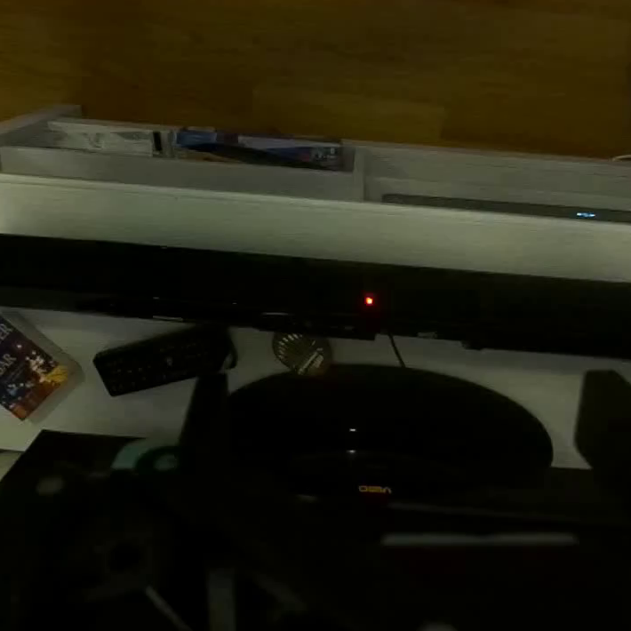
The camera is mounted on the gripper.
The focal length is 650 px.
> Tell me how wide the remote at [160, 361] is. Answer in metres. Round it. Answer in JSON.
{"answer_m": 0.06}
